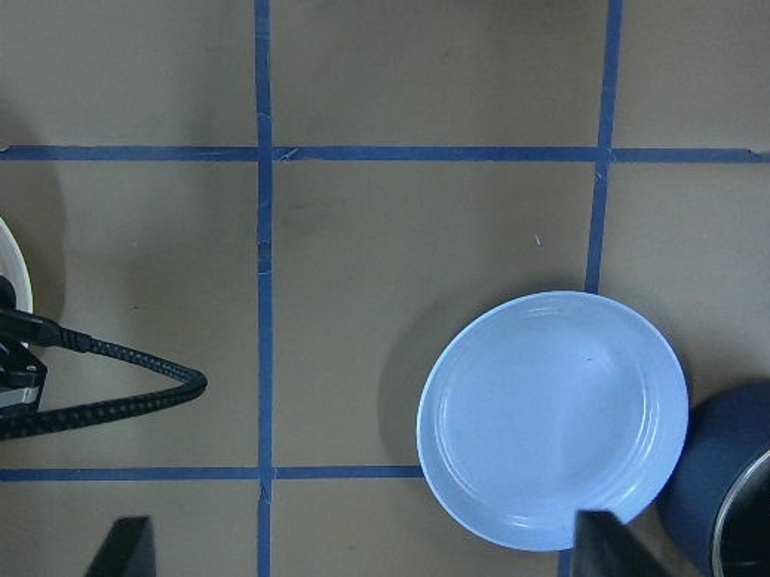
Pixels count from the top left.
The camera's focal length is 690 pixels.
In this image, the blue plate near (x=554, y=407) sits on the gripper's right.
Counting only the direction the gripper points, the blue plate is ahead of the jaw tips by 35 centimeters.
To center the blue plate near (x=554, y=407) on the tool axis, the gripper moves 17 centimeters right and 8 centimeters down.
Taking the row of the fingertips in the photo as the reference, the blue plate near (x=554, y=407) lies above it.
